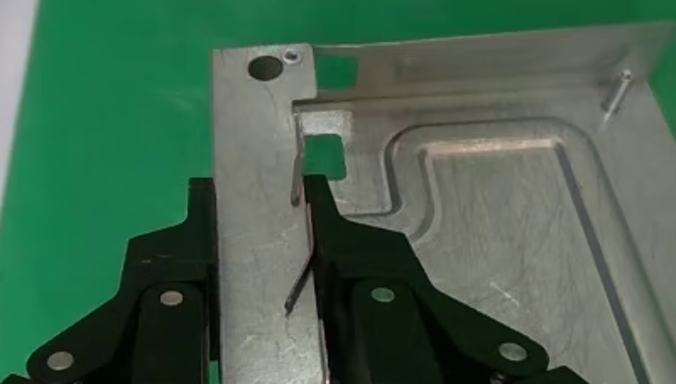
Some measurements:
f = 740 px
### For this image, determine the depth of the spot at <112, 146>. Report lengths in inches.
9.9

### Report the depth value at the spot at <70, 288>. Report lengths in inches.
9.3

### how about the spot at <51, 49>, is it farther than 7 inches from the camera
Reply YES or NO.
YES

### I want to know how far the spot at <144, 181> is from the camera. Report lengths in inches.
9.6

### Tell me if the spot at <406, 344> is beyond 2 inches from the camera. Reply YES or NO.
YES

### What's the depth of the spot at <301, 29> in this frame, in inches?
10.0

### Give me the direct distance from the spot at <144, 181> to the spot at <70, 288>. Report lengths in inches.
1.7

